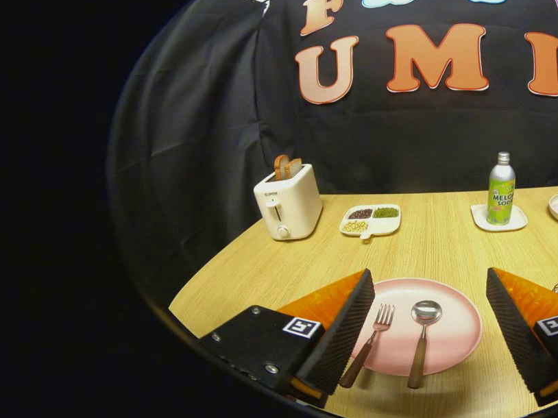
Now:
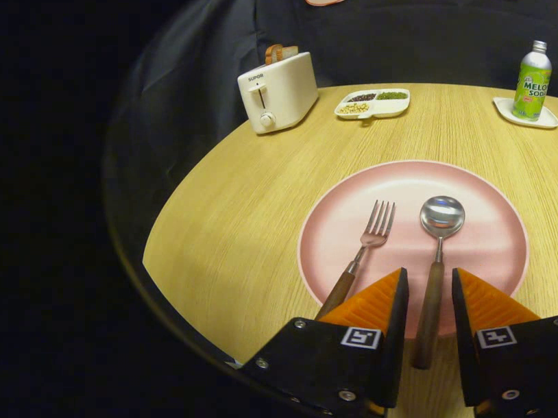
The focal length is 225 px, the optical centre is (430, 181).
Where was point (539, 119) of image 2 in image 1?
[509, 222]
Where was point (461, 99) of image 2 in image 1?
[443, 208]
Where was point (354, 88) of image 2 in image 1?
[352, 199]
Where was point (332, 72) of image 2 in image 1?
[331, 177]
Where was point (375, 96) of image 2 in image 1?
[372, 212]
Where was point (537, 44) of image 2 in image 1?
[501, 156]
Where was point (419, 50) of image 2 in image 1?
[406, 159]
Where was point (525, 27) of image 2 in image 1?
[496, 121]
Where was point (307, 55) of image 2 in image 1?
[309, 168]
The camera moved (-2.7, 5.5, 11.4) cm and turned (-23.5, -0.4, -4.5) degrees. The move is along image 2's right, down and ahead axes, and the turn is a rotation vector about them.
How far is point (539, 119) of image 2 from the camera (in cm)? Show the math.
Same point in image 1: (509, 222)
Lens distortion: too large to triangulate
Depth ≈ 41.3 cm
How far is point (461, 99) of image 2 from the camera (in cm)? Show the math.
Same point in image 1: (443, 208)
Lens distortion: too large to triangulate
Depth ≈ 49.4 cm
